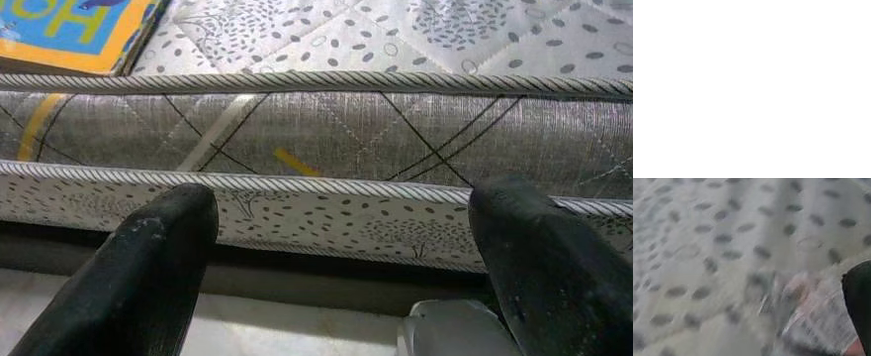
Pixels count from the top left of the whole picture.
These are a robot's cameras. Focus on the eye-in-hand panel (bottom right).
Comparing how far the spot at pixel (689, 197) and the spot at pixel (670, 310) are from the camera, the nearer is the spot at pixel (670, 310).
A straight line from the spot at pixel (801, 286) to the spot at pixel (803, 293) would be 4 mm long.
The camera is separated from the spot at pixel (778, 233) by 181 mm.
The spot at pixel (801, 286) sits 163 mm from the camera.
The spot at pixel (747, 344) lies at roughly 144 mm from the camera.
Measured point to point, the spot at pixel (747, 344) and the spot at pixel (778, 233) are 61 mm apart.
